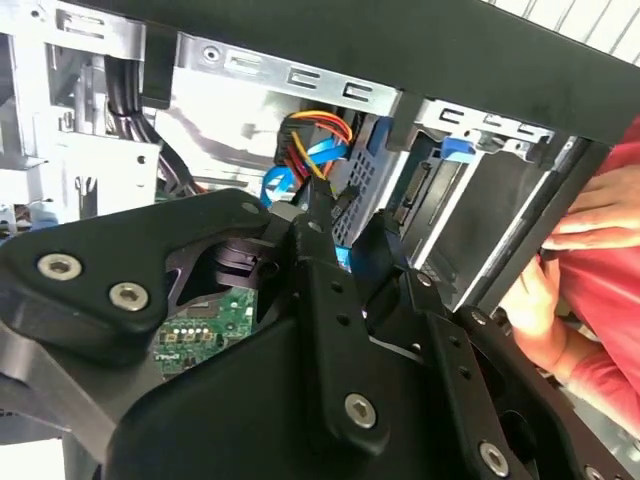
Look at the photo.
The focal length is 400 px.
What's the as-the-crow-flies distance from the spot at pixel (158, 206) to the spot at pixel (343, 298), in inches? Roughly 1.9 inches.
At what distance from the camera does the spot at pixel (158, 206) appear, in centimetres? The camera is 9.2 centimetres from the spot at pixel (158, 206).
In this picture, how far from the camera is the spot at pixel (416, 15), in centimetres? Estimated at 13.8 centimetres.
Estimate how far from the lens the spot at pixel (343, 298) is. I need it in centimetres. Estimated at 8.8 centimetres.
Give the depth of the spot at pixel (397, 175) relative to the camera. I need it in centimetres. Looks like 20.9 centimetres.
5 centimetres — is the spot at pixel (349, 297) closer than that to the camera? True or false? False
